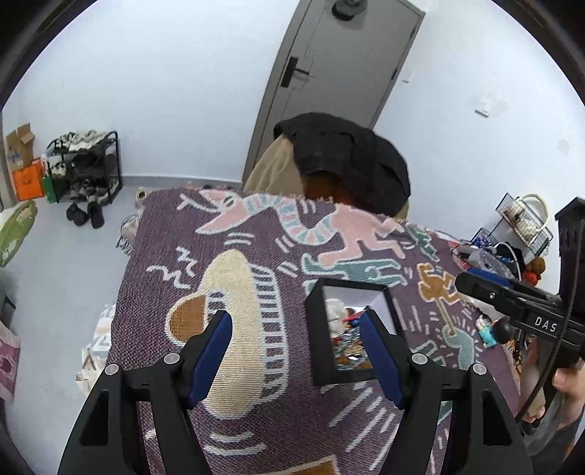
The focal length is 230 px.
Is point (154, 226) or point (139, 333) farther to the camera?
point (154, 226)

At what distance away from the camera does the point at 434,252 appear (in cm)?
53.2

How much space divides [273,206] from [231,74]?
1293 mm

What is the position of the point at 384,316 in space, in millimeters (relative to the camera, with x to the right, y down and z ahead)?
(122, 85, 280)

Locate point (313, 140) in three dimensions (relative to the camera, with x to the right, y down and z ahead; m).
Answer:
(0.053, -0.309, 0.557)

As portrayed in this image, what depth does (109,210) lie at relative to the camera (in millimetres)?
1187

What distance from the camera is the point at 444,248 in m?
0.565

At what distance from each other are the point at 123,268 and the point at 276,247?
3.650 feet

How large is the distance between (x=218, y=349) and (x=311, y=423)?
0.178m

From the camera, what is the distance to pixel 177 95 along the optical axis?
1050 mm

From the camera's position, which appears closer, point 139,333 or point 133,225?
point 139,333

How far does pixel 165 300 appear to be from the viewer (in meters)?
0.235

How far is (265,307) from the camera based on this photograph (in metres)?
0.279

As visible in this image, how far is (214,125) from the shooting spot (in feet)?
4.291

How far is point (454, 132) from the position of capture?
87.3 centimetres

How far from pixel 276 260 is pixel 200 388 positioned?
278 millimetres

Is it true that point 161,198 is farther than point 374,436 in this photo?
Yes

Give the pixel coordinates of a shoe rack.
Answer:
[84, 164]
